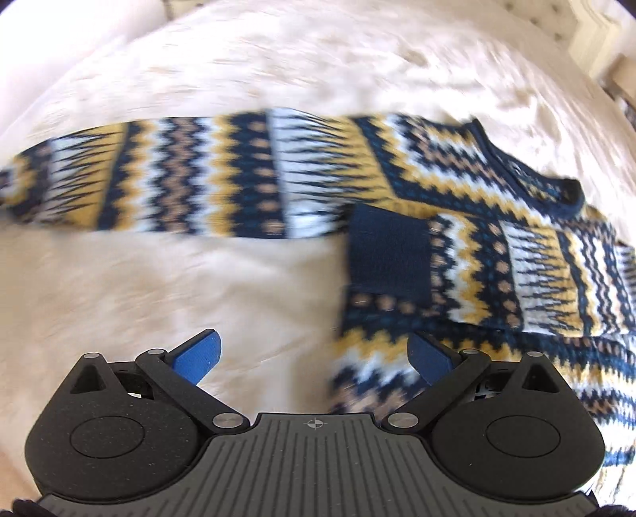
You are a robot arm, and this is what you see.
What's the distance from my viewpoint to pixel (326,330)? 185 millimeters
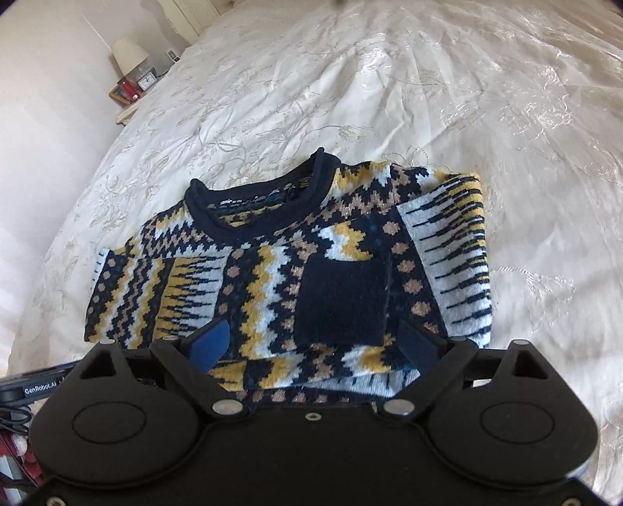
What's the distance from my viewpoint to pixel (310,16)? 647 millimeters
